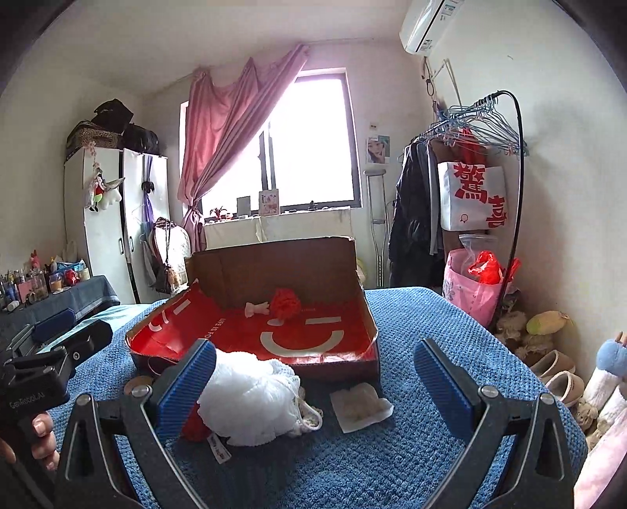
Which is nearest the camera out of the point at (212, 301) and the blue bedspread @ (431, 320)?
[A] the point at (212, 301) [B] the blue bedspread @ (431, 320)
B
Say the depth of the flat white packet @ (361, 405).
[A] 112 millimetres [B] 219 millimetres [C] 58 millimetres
B
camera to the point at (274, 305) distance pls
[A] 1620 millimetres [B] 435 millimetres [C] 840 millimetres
B
